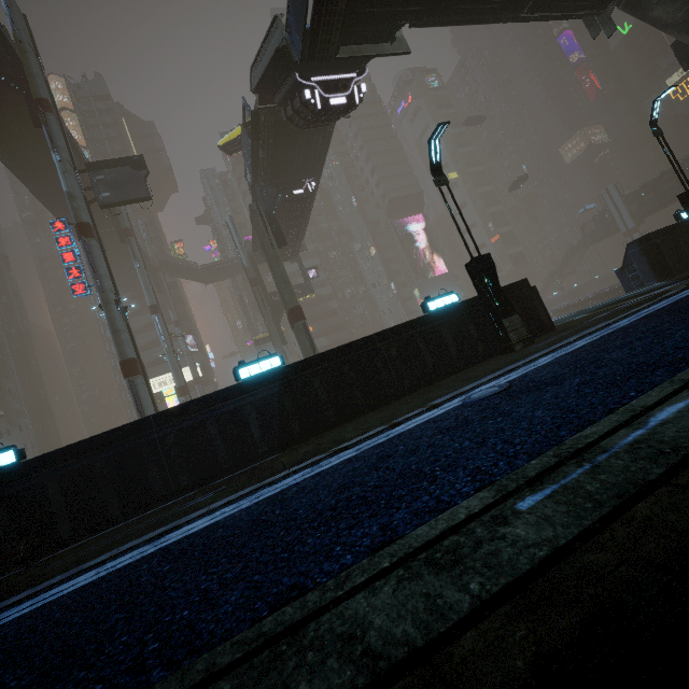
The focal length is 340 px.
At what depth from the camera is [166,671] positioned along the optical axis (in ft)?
5.34

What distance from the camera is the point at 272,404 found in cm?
862

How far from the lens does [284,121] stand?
2091cm

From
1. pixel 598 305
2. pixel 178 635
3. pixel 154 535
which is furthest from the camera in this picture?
pixel 598 305

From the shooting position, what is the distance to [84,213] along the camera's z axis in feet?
69.7

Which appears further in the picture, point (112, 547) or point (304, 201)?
point (304, 201)

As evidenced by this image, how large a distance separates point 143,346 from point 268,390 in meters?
58.1

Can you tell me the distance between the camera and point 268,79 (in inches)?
672

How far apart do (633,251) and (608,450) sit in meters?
17.0

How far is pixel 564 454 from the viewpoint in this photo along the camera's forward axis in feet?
7.17

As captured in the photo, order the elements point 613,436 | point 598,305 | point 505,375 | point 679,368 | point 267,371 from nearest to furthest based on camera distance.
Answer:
point 613,436
point 679,368
point 505,375
point 267,371
point 598,305

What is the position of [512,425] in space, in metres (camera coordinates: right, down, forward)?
(1.56, 0.75, 3.20)

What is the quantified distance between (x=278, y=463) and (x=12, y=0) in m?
36.5

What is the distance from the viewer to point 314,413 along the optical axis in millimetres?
8828

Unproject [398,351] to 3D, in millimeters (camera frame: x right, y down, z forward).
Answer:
(1544, 199, 9781)

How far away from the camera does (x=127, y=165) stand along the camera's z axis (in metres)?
23.9

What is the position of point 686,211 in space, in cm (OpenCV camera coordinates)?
(1384, -539, 1395)

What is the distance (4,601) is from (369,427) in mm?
5641

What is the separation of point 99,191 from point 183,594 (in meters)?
28.3

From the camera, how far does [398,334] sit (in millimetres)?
10070

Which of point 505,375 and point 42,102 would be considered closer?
point 505,375

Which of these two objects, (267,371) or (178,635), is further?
(267,371)

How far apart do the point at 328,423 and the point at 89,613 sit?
628 centimetres
